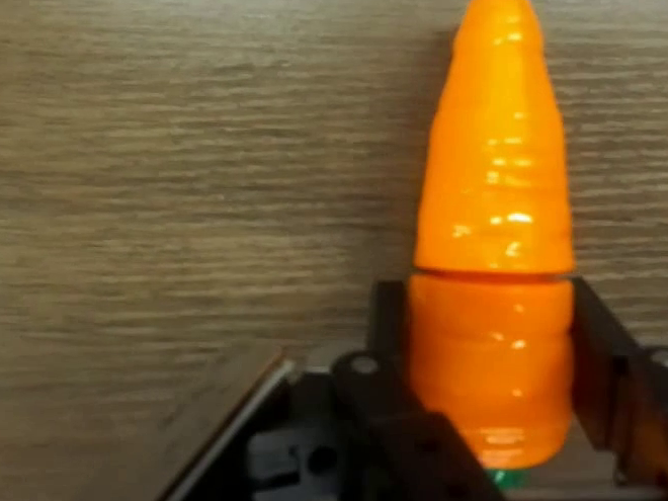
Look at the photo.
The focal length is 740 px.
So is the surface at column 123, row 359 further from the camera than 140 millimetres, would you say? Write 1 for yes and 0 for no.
1
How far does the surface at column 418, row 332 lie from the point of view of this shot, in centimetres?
about 14.9 centimetres
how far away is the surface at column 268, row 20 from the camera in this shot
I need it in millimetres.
about 179 millimetres
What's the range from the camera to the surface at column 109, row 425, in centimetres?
about 19.6 centimetres
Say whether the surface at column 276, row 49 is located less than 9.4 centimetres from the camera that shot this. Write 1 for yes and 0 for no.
0
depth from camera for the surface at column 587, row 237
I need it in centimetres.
about 19.0 centimetres
